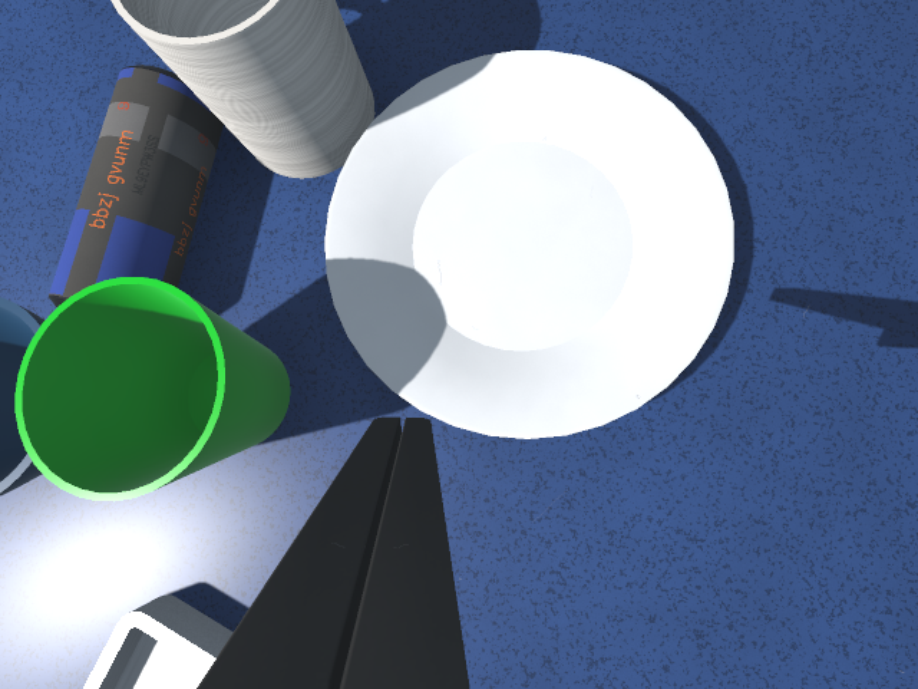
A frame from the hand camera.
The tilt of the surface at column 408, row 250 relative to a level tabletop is 18°.
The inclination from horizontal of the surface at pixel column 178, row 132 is 55°.
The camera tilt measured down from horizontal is 80°.
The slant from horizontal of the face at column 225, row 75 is 90°.
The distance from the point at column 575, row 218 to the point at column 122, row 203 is 0.24 m.
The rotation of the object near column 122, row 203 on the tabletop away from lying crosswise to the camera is 79°.
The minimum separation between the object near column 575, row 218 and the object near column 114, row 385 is 0.04 m.
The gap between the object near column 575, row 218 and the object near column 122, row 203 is 0.08 m.
